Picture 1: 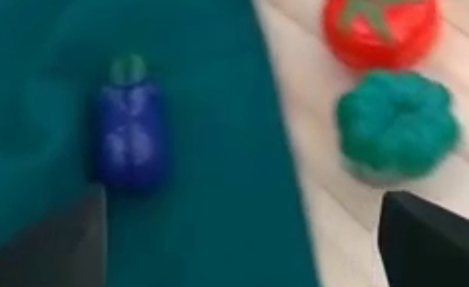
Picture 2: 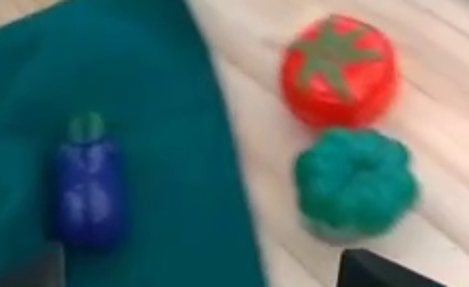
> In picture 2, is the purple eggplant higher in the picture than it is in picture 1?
no
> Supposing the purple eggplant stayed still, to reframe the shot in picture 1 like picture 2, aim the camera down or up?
up
